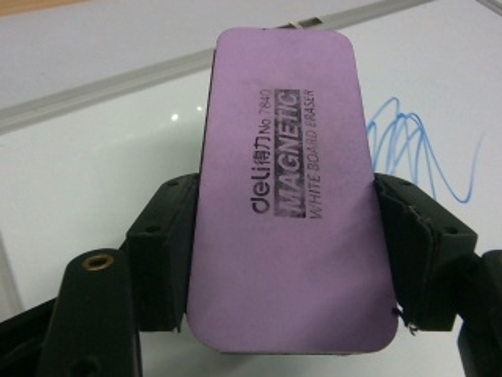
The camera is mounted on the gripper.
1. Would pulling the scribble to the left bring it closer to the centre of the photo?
yes
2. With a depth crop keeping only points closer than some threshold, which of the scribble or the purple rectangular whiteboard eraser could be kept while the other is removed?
the purple rectangular whiteboard eraser
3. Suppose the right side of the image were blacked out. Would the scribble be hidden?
yes
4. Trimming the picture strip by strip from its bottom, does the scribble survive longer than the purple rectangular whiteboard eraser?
yes
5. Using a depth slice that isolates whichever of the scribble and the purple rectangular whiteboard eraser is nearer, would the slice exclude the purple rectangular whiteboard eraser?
no
